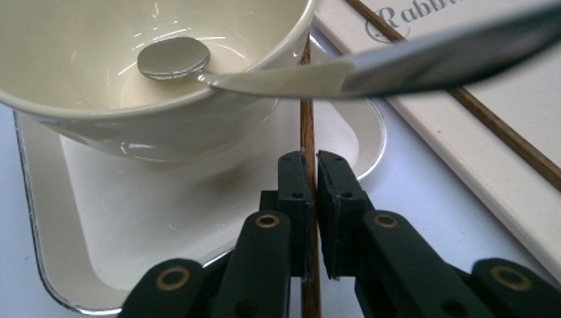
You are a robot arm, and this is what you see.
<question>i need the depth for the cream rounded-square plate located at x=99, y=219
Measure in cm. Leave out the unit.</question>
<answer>12.7</answer>
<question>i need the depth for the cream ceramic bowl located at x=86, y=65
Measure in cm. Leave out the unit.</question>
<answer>13.5</answer>
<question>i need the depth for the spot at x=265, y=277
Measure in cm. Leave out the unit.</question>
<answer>5.4</answer>
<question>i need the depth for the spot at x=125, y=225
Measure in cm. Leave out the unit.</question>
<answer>12.6</answer>
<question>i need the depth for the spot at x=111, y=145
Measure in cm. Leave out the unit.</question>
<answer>9.0</answer>
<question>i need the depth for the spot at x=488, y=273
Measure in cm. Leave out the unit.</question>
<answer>5.6</answer>
